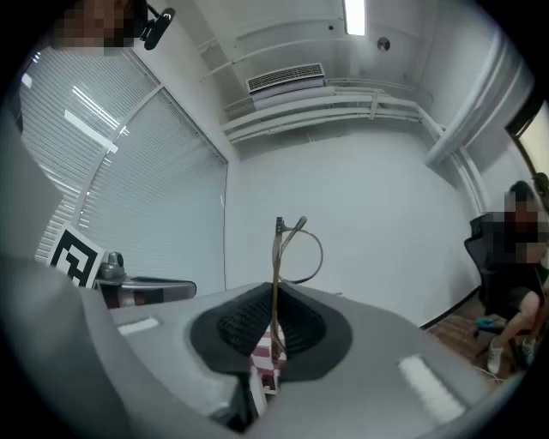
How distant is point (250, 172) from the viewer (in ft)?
5.62

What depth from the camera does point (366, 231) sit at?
1144mm

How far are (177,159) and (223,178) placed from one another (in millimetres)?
582

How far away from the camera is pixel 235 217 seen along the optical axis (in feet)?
4.92

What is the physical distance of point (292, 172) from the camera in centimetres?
154.7

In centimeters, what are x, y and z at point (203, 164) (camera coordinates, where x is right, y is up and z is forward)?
(-67.4, 51.7, 106.7)

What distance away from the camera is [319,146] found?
1.58 meters

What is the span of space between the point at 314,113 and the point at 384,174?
1.14 m

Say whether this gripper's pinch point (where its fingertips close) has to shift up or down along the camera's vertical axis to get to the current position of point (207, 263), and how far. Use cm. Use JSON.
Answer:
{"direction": "down", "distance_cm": 30.3}

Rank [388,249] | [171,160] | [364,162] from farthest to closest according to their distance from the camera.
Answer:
[364,162] > [388,249] > [171,160]

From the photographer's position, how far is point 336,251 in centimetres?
117.0

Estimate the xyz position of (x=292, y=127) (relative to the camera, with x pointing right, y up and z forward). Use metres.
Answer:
(0.211, 1.192, 1.462)

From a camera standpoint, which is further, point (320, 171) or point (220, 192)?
point (320, 171)

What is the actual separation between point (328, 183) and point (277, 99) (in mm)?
1172

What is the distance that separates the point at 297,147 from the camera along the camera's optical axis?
1.66m

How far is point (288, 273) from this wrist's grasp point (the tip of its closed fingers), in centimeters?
122.6

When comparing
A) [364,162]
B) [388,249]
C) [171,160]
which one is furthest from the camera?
[364,162]

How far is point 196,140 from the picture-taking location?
978 millimetres

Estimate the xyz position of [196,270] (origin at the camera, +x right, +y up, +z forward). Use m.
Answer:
(-0.579, -0.372, 0.818)

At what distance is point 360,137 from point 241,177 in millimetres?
1808

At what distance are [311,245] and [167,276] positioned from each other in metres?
1.20

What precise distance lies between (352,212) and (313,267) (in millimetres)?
692

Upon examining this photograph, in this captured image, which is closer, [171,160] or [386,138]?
[171,160]

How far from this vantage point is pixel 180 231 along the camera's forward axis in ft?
2.50

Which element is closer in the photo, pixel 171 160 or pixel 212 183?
pixel 171 160

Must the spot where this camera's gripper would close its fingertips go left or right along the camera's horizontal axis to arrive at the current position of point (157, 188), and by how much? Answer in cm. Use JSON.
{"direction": "left", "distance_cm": 73.0}

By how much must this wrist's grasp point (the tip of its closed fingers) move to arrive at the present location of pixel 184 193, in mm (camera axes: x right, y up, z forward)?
(-673, 246, 727)
